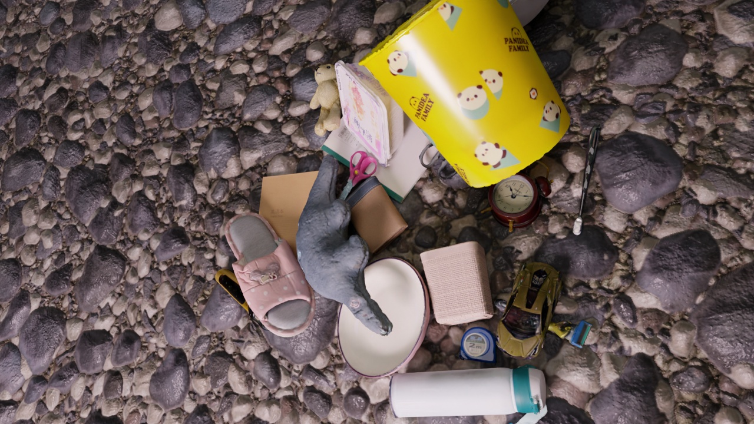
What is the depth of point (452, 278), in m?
0.792
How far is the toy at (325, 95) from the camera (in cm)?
103.7
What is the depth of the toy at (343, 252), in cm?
91.0
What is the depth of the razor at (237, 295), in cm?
98.9
